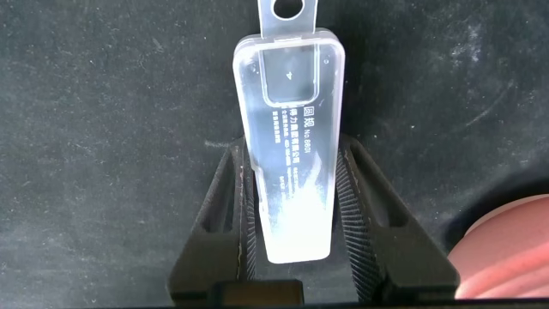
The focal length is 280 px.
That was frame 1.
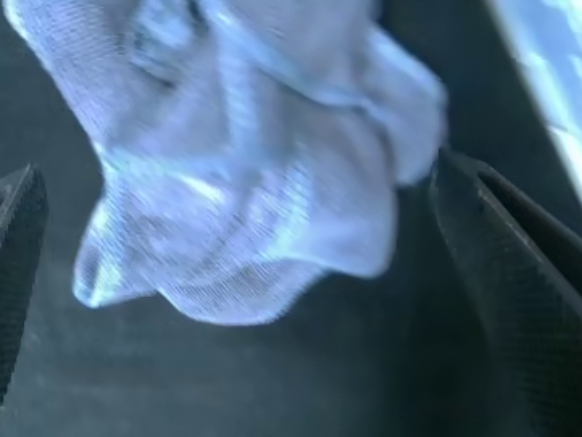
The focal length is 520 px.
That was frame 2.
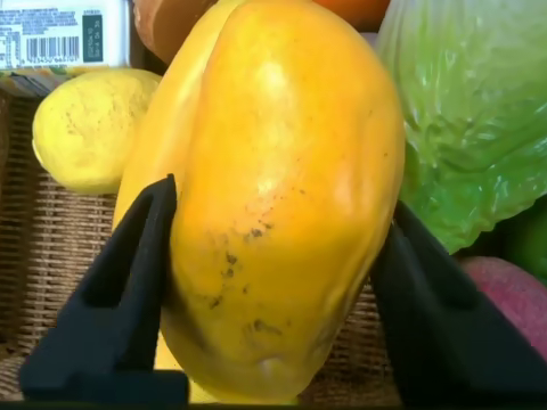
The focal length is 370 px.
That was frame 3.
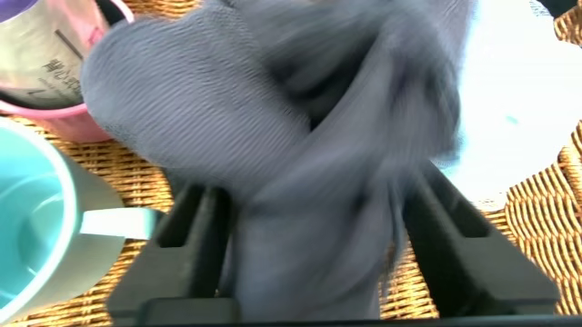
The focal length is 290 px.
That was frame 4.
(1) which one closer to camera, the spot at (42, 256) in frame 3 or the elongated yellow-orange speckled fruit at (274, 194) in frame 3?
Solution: The elongated yellow-orange speckled fruit at (274, 194) in frame 3 is nearer.
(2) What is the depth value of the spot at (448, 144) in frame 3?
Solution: Its depth is about 132 millimetres.
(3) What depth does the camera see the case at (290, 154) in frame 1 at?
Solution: It's roughly 107 millimetres from the lens.
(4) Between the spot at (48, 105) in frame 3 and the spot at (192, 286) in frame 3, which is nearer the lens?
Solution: The spot at (192, 286) in frame 3, it seems.
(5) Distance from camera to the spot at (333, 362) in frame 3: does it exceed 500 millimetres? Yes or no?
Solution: No
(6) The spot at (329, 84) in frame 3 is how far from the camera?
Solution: 86 millimetres.
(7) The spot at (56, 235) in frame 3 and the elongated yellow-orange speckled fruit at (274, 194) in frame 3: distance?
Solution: It comes to 186 millimetres.
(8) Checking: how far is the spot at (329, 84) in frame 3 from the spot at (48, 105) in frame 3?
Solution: I get 144 millimetres.
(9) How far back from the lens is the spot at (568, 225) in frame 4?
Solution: About 204 millimetres from the camera.
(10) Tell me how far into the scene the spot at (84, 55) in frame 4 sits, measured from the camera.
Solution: About 148 millimetres from the camera.
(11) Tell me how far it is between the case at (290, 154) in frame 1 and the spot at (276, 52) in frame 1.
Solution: roughly 39 millimetres
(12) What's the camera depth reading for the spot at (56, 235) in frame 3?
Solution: About 213 millimetres.
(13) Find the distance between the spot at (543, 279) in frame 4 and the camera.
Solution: Maybe 67 millimetres.
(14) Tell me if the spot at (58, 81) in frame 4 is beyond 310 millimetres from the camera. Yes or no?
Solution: No
